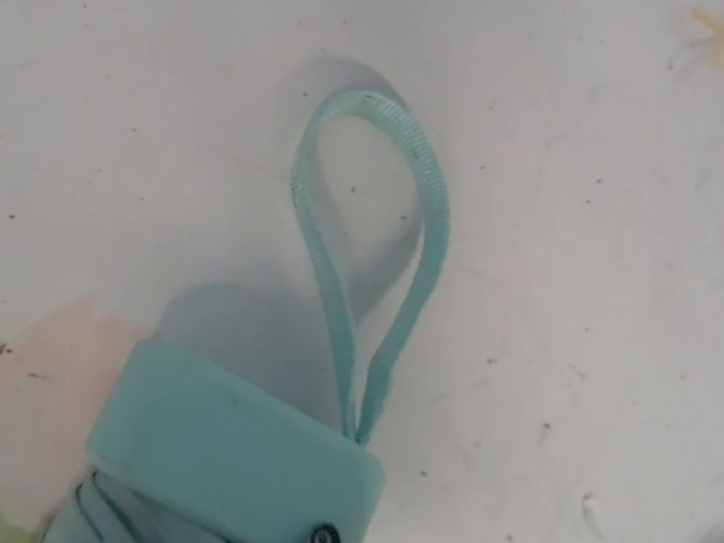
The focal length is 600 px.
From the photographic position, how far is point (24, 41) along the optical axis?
0.116 meters

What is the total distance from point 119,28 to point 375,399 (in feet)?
0.310

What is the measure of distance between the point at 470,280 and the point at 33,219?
98 millimetres

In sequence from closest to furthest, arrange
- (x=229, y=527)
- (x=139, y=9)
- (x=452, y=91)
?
(x=229, y=527), (x=139, y=9), (x=452, y=91)

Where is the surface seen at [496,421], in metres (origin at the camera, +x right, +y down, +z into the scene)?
(0.029, 0.033, 0.145)

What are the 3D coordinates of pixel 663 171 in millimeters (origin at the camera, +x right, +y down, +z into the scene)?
(70, -22, 161)

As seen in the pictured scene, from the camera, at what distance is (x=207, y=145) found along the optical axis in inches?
4.99

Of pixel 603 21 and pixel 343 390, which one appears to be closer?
pixel 343 390

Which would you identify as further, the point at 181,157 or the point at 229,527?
the point at 181,157

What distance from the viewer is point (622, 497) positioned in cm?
15.4

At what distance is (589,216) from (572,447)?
0.167 ft

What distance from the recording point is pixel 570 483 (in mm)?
150

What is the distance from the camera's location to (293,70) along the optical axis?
5.27 inches

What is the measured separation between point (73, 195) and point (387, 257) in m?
0.070

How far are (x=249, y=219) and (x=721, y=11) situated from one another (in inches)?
5.05

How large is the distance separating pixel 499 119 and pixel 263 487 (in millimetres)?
98

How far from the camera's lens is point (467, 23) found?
0.484 ft

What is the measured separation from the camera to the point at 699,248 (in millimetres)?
163

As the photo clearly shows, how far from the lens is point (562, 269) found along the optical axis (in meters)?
0.152

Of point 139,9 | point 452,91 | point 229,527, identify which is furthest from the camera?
point 452,91

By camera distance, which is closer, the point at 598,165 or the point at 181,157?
the point at 181,157

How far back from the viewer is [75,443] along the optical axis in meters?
0.115

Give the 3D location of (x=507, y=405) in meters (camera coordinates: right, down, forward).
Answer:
(0.032, 0.029, 0.146)
